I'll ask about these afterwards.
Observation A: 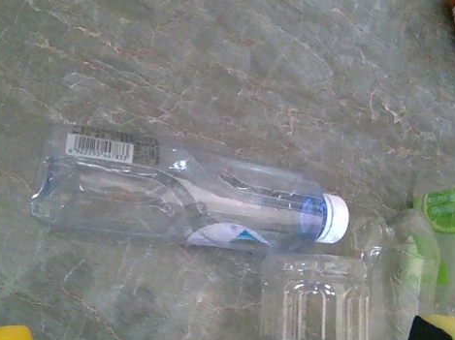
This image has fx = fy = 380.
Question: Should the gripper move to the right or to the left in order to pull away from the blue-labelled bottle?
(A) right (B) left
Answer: A

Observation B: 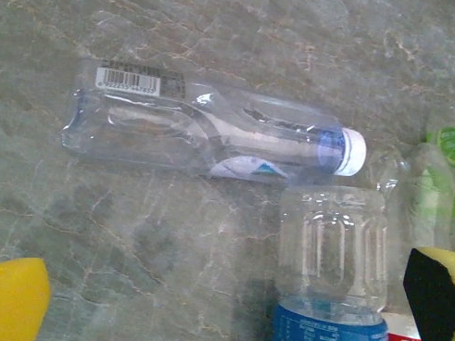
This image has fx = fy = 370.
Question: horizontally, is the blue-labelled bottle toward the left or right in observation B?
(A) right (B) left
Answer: A

